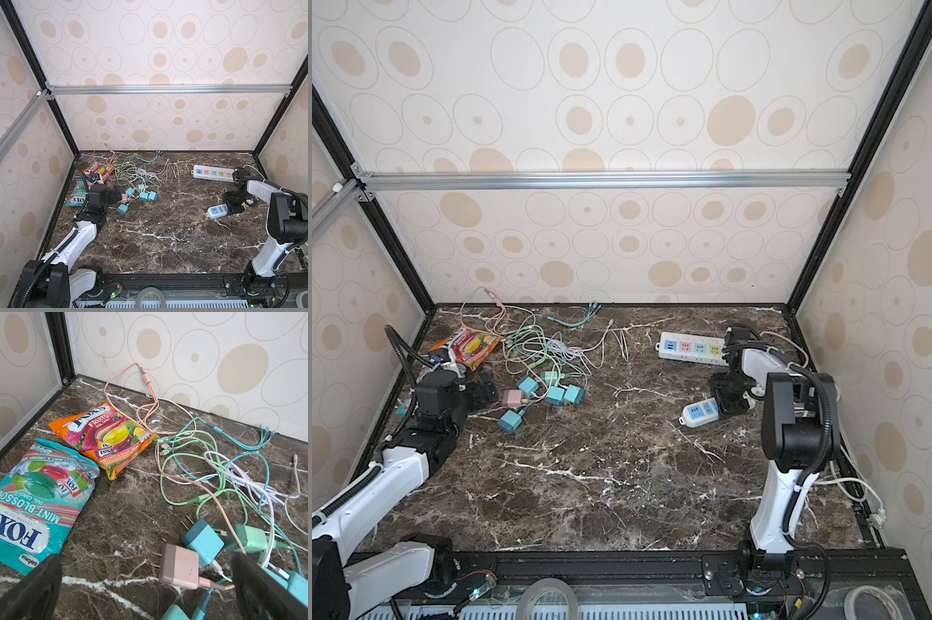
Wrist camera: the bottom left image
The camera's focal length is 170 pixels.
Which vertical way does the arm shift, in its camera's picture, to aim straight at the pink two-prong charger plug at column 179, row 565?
down
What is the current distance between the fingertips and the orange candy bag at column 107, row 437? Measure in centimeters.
24.6
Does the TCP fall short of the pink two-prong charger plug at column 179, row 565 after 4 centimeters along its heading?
yes
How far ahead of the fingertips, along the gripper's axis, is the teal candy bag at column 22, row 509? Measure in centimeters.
11.7
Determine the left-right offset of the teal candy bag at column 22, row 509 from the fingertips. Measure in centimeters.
left: 15.9
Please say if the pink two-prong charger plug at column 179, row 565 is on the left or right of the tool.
right
